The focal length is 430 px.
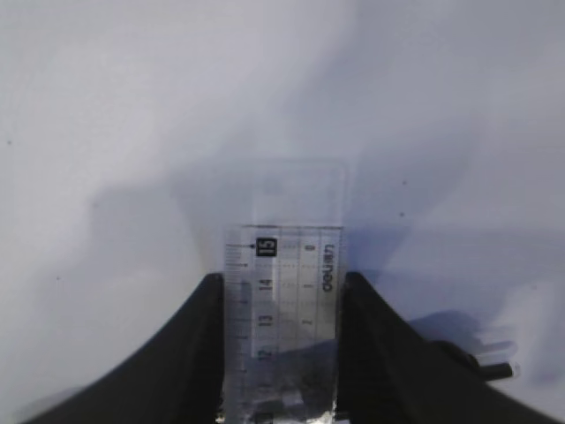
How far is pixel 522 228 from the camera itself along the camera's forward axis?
118mm

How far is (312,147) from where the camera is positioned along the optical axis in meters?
0.112

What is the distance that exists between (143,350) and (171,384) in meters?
0.014

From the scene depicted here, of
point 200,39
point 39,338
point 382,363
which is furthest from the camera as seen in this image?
point 39,338

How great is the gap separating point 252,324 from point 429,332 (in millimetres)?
53

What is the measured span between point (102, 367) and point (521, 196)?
0.127 metres

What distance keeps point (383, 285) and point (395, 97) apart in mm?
52

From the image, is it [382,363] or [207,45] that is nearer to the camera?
[382,363]

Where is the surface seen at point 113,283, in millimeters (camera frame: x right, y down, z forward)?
(-48, 25, 122)

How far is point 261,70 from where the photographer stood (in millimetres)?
107

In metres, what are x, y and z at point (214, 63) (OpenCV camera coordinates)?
(-0.017, -0.033, 0.107)

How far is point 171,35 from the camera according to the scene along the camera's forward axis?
10.5cm

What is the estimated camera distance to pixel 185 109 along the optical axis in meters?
0.110

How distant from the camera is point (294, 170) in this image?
0.114 meters

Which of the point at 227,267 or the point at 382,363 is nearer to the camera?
the point at 382,363

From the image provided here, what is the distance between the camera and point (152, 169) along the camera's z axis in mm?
114

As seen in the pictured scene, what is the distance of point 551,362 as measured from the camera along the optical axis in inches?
5.08

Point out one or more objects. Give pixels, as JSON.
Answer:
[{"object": "clear plastic ruler", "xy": [285, 292]}]
